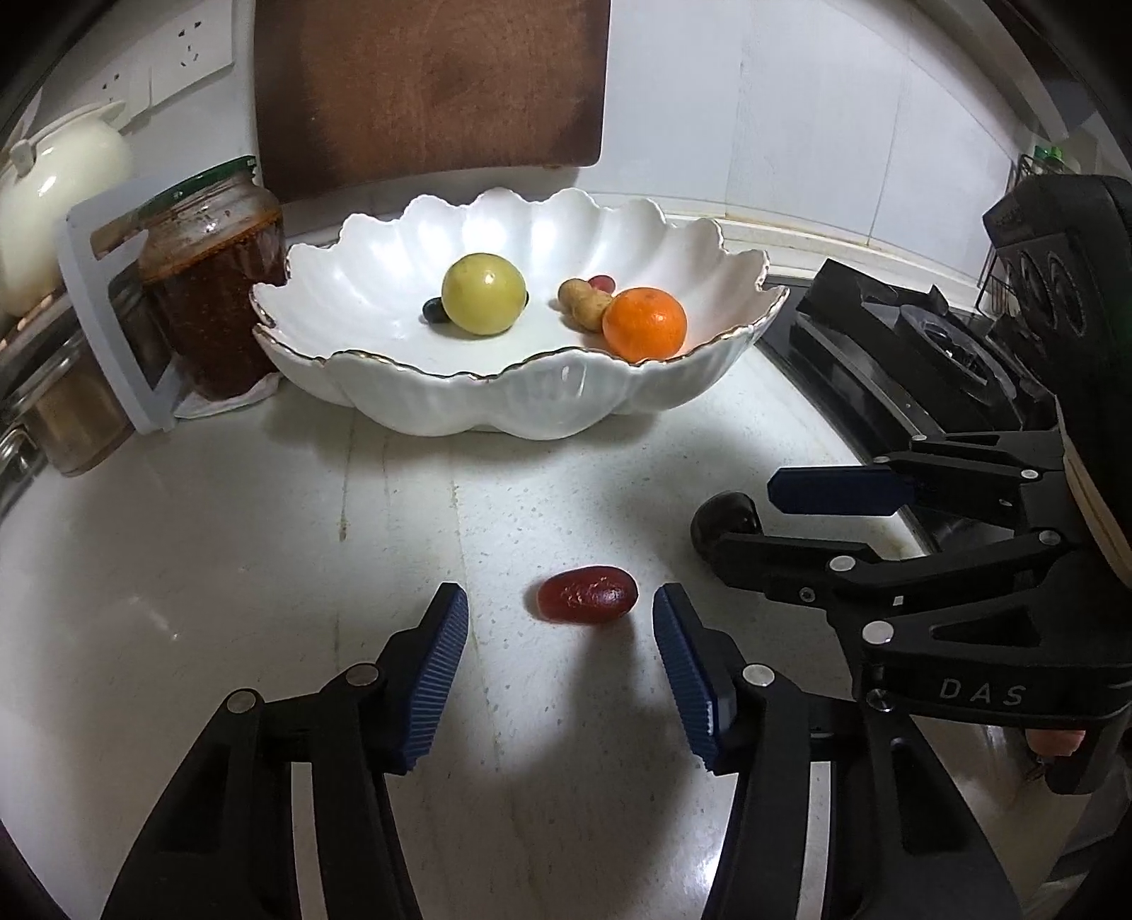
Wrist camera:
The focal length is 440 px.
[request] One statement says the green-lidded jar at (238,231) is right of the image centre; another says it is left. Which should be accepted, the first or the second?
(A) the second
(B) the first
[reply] (A) the second
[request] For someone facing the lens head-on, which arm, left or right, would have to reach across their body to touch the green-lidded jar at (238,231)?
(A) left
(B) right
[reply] (A) left
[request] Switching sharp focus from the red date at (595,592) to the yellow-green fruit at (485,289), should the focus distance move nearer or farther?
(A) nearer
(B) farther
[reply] (B) farther
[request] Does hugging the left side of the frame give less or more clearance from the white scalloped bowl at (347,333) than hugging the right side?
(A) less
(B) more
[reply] (A) less
